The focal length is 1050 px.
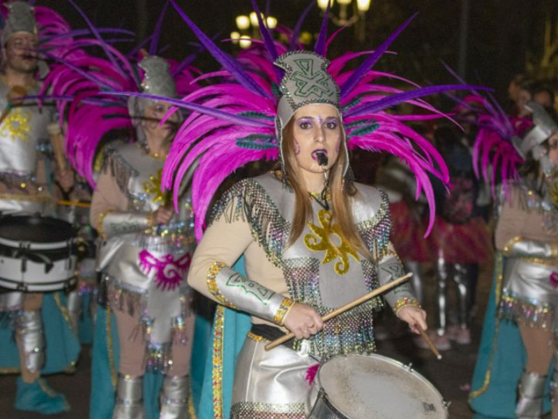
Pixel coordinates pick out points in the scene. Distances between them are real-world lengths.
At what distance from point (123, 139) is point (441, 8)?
2255cm

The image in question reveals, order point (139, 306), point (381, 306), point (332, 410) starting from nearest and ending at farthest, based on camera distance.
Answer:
point (332, 410)
point (381, 306)
point (139, 306)

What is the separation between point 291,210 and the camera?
12.4 feet

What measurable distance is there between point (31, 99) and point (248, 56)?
190cm

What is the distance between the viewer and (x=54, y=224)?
6.04 metres

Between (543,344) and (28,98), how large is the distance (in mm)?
3335

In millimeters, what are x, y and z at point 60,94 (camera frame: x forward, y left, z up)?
(6096, 1273, 668)

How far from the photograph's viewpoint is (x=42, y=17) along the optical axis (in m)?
6.76

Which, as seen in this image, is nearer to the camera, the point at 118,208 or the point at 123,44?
the point at 118,208

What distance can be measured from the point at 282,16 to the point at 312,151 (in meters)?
22.0

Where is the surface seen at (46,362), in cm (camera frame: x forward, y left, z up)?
(690, 153, -101)

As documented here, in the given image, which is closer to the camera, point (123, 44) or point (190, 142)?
point (190, 142)

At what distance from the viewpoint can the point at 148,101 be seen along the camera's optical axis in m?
5.60

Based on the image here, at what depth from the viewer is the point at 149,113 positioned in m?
5.56

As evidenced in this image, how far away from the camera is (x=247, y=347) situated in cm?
380

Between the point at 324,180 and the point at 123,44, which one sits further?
the point at 123,44

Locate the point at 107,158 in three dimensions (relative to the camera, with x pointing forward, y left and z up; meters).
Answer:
(5.68, 0.93, 0.27)

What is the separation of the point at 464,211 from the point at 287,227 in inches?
203

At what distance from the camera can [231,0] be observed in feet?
32.3

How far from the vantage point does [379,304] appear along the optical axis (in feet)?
12.7

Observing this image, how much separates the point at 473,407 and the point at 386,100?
3.21 meters

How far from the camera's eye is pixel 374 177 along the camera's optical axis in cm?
805

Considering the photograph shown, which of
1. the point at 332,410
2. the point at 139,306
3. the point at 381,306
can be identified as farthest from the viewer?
the point at 139,306
